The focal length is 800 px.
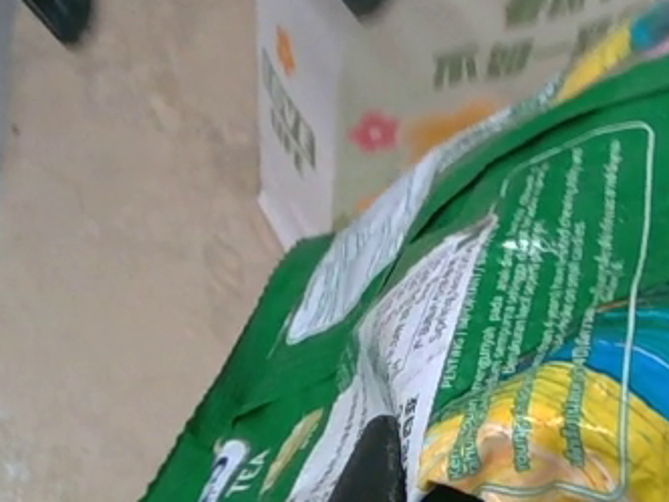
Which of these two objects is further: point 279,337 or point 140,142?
point 140,142

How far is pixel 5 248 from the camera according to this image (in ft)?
1.637

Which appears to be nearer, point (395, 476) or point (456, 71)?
point (395, 476)

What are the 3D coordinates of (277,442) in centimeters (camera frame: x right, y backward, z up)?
(-1.0, -14.7, -3.4)

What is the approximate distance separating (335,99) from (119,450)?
0.210 m

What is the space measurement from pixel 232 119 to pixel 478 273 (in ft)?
1.666

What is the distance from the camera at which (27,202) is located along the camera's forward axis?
52.3 cm

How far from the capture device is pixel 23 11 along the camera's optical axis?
0.662 metres

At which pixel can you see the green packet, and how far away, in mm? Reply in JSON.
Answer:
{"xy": [607, 317], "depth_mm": 71}

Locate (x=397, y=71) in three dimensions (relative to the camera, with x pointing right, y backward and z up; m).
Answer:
(0.027, -0.331, 0.076)

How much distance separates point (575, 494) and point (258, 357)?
0.120m

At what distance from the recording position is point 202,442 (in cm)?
16.6

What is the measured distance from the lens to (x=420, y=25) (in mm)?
315

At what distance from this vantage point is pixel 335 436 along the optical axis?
0.400 ft

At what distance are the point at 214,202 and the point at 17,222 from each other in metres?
0.122

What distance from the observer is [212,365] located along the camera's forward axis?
17.64 inches

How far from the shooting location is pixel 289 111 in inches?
16.08

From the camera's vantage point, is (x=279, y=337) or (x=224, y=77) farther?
(x=224, y=77)
